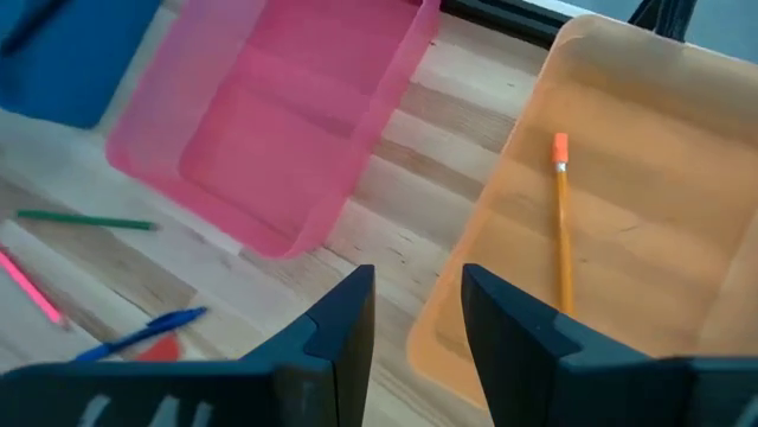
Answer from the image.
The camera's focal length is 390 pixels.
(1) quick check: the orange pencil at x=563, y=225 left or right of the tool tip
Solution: right
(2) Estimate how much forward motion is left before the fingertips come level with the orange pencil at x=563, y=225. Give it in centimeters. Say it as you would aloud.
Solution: seventeen centimetres
